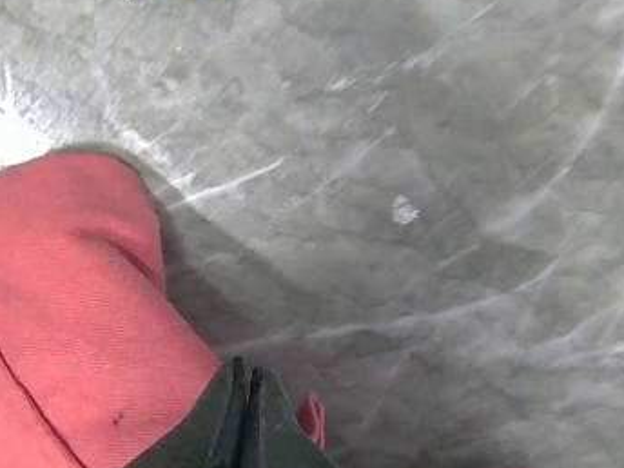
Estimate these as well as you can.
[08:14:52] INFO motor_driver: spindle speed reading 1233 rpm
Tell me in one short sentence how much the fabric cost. I can't tell what the fabric cost from a photo.
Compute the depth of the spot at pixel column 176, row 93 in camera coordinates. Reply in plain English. The spot at pixel column 176, row 93 is at a depth of 17.2 centimetres.
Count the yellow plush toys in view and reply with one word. Zero
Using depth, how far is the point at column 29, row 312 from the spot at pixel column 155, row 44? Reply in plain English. Going straight from the point at column 29, row 312 to the spot at pixel column 155, row 44 covers 7.3 centimetres.
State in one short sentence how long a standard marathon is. A standard marathon is about 42.2 kilometres long.
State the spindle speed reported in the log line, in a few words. 1233 rpm
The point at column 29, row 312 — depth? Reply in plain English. From where the picture was taken, the point at column 29, row 312 is about 17.4 centimetres away.
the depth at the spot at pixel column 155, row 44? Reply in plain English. The camera sees the spot at pixel column 155, row 44 at a depth of 16.9 centimetres.
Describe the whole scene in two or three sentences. A piece of red fabric lies across the left side of a grey, marbled surface with pale streaks and scuffs. Dark gripper fingers reach in from the bottom edge, close to the fabric. A bright patch of light shows near the upper left.
